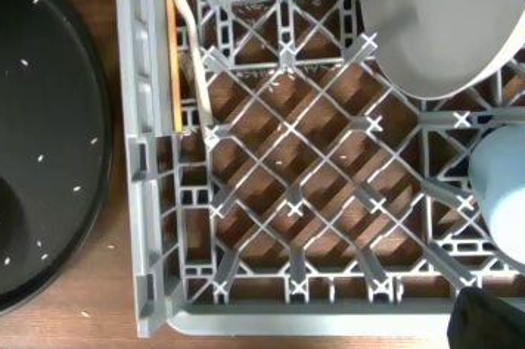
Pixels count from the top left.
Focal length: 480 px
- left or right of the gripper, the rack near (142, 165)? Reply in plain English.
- In the photo, the rack near (142, 165) is found to the left of the gripper.
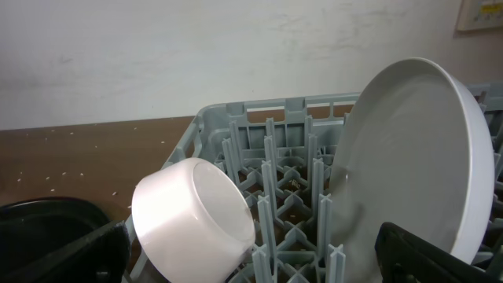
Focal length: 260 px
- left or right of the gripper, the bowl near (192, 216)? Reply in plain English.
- In the photo, the bowl near (192, 216) is found to the left of the gripper.
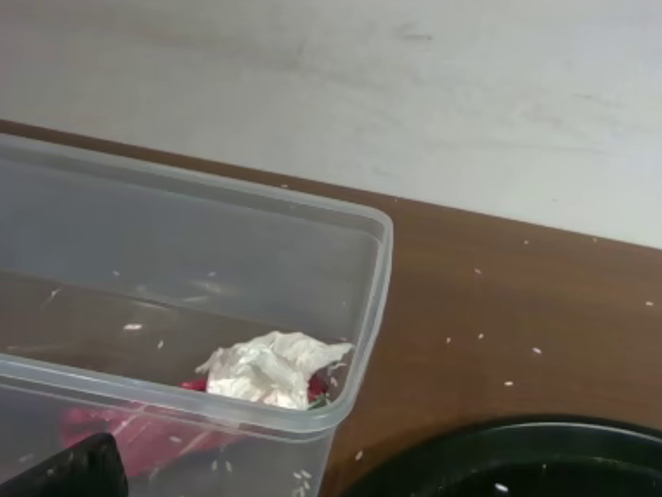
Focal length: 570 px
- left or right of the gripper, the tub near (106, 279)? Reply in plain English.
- In the photo, the tub near (106, 279) is found to the left of the gripper.
